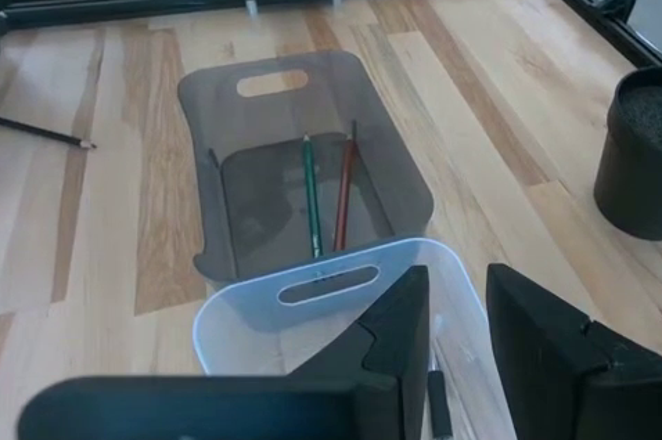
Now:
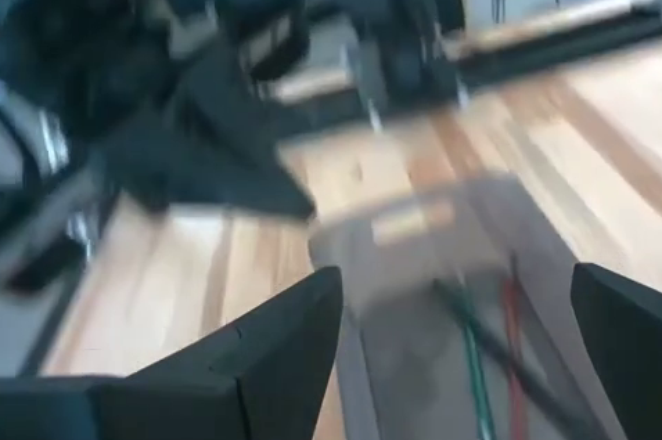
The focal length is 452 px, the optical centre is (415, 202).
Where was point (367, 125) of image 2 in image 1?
[244, 11]
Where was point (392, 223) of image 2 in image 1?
[254, 83]
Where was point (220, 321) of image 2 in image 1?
[85, 161]
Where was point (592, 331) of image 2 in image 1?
on the gripper
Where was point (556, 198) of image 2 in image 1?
[399, 91]
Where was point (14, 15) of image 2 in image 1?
out of view
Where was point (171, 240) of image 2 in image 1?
[23, 88]
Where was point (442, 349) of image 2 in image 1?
[289, 190]
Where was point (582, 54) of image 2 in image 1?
out of view
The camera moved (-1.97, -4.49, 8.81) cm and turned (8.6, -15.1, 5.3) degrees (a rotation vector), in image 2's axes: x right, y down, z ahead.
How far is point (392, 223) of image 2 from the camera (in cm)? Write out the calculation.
Same point in image 1: (254, 83)
Lens distortion: small
With the camera's turn undone = (254, 83) rotated by (-8.6, 15.1, -5.3) degrees = (375, 167)
Parallax in y = 167 − 223 = -56 px
Pixels from centre = 167 − 202 = -35 px
Depth = (focal length × move down − pixels from centre × move ahead) ÷ parallax = (452 × (-4.49) − (-35) × 8.81) ÷ (-56) = (-2029.48 − (-308.35)) ÷ (-56) = -1721.13 ÷ (-56) = 30.7 cm
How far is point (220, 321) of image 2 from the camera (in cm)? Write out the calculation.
Same point in image 1: (85, 161)
Lens distortion: small
With the camera's turn undone = (85, 161) rotated by (-8.6, 15.1, -5.3) degrees = (242, 252)
Parallax in y = 252 − 321 = -69 px
Pixels from centre = 252 − 202 = 50 px
Depth = (focal length × move down − pixels from centre × move ahead) ÷ parallax = (452 × (-4.49) − 50 × 8.81) ÷ (-69) = (-2029.48 − 440.5) ÷ (-69) = -2469.98 ÷ (-69) = 35.8 cm
